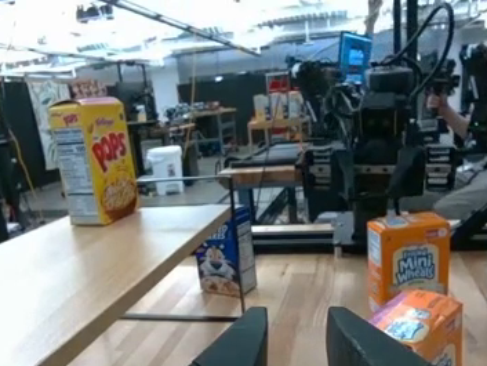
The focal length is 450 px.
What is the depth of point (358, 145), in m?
0.566
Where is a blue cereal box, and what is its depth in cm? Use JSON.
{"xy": [225, 253], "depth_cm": 60.3}
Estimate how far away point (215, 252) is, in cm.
61.0
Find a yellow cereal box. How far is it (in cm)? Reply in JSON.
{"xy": [87, 120], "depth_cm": 43.4}
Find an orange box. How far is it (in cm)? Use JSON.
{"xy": [418, 318], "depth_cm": 26.7}
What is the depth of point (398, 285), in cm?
46.6
